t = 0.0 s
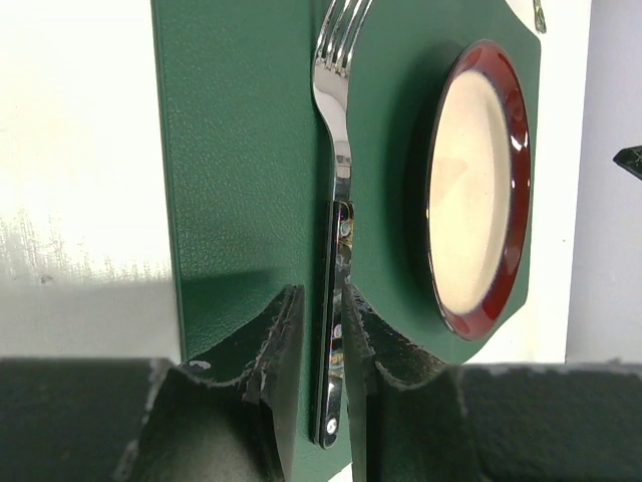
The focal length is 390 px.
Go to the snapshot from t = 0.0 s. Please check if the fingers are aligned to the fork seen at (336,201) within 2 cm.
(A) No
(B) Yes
B

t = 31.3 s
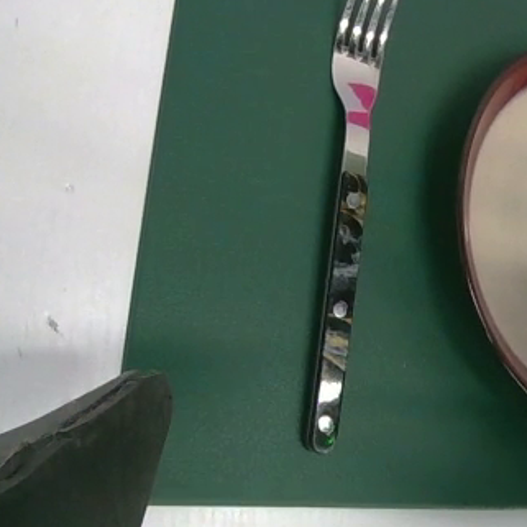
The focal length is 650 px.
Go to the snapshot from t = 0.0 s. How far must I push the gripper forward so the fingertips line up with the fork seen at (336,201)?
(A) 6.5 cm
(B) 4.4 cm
B

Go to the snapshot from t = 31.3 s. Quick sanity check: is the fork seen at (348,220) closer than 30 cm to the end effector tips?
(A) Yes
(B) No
A

